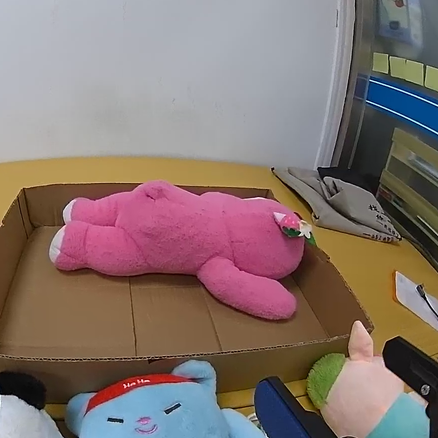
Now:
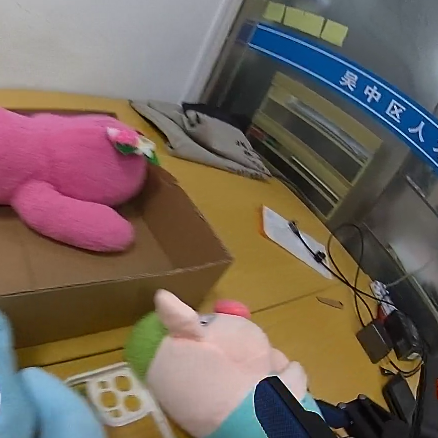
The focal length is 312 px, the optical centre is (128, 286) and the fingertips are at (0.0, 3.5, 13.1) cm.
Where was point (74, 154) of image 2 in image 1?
[250, 236]
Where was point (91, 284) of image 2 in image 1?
[278, 348]
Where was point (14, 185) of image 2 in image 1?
[202, 261]
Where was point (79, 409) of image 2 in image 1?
out of view
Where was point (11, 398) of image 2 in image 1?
[222, 427]
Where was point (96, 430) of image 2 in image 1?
out of view
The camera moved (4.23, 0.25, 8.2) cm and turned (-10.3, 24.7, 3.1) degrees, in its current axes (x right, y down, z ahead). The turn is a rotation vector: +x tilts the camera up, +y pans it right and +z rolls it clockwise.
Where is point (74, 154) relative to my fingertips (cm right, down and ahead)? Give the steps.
Same point in image 1: (250, 236)
Lens distortion: too large to triangulate
Depth by eye ≈ 31.7 cm
Right of the camera ≈ -5.9 cm
Down from the camera ≈ -14.5 cm
Offset = (right, down, depth) − fingertips = (-5.9, -14.5, 31.7) − (0.0, 3.5, 13.1) = (-5.9, -18.0, 18.6) cm
Between the fingers? no
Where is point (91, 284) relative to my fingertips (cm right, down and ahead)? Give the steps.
Same point in image 1: (278, 348)
Lens distortion: too large to triangulate
Depth by eye ≈ 21.7 cm
Right of the camera = (x − centre x) × depth ÷ focal length = (91 − 128) × 21.7 ÷ 312 = -2.6 cm
Down from the camera = (y − centre y) × depth ÷ focal length = (284 − 286) × 21.7 ÷ 312 = -0.1 cm
Offset = (right, down, depth) − fingertips = (-2.6, -0.1, 21.7) − (0.0, 3.5, 13.1) = (-2.6, -3.6, 8.6) cm
Between the fingers? no
